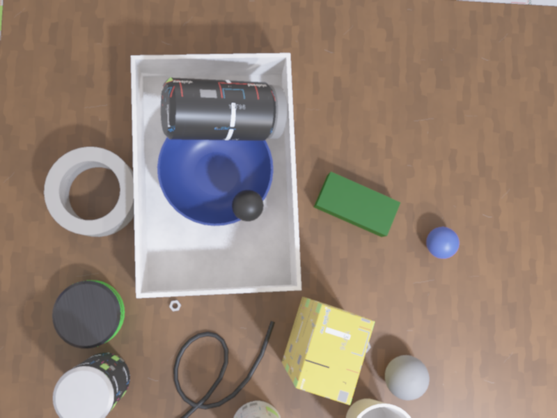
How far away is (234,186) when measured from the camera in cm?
82.2

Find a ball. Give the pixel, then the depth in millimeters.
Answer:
(406,377), 767 millimeters

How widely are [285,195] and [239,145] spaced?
0.303 feet

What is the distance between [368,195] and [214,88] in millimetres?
253

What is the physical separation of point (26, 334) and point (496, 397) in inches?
24.90

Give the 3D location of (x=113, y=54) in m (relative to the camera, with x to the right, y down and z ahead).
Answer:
(-0.226, -0.212, 0.833)

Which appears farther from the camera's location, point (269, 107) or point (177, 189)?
point (177, 189)

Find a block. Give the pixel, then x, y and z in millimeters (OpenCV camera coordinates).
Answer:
(357,205), at (105, -5, 809)

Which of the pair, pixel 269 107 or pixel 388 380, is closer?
pixel 269 107

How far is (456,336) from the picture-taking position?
83.4 centimetres

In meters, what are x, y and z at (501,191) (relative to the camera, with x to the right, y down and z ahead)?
(0.315, -0.024, 0.859)

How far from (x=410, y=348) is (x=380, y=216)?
0.611ft

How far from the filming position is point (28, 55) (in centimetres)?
82.4

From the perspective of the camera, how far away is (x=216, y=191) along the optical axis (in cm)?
82.0

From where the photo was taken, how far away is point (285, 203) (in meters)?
0.830

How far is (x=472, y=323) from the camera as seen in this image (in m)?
0.837

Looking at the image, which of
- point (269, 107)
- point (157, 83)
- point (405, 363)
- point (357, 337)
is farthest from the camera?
point (157, 83)

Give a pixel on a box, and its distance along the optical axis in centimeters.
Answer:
(326, 350), 64.5 centimeters

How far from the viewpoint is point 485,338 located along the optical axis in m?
0.837

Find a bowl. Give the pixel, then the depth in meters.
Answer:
(212, 176), 0.821 meters

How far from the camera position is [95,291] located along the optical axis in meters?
0.767
